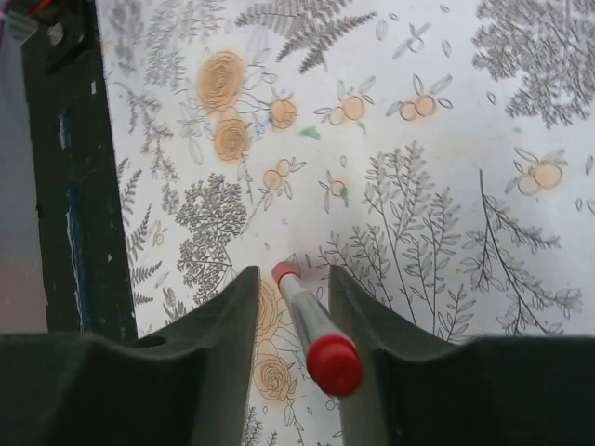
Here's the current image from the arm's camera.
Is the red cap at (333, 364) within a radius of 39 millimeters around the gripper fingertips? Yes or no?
no

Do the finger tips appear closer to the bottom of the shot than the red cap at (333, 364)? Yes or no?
no

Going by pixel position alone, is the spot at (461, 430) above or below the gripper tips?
below

